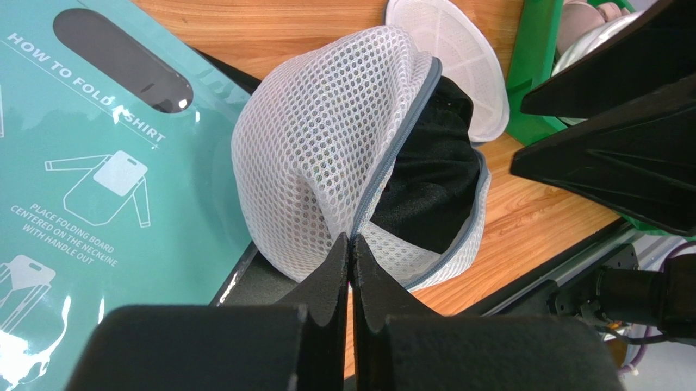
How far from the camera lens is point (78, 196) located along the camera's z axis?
200 mm

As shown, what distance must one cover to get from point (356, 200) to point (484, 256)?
0.831 feet

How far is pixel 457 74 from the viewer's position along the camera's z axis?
14.38 inches

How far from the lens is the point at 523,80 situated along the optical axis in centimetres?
38.5

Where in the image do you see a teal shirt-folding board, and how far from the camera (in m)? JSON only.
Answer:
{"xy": [98, 162], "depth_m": 0.207}

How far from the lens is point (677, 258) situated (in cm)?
36.2

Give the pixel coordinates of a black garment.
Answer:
(432,171)

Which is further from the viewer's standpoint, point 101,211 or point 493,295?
point 493,295

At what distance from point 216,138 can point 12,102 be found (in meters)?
0.11

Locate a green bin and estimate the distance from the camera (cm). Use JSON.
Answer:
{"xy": [535, 64], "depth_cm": 37.4}

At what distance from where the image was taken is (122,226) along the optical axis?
20.8 centimetres

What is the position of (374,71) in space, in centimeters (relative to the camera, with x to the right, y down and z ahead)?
(1.0, -6.0, 16.5)

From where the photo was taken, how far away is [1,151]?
0.19 m

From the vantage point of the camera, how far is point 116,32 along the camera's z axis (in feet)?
0.73

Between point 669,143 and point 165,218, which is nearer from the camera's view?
point 669,143

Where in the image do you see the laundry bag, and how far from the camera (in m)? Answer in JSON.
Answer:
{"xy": [327, 146], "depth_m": 0.159}

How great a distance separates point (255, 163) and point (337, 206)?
0.05 meters

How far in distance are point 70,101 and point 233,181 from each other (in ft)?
0.34

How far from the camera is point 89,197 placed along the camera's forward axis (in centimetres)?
20.3

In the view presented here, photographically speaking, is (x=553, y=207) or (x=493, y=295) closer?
(x=493, y=295)

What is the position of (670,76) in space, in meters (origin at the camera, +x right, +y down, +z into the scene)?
(0.175, -0.068, 0.193)
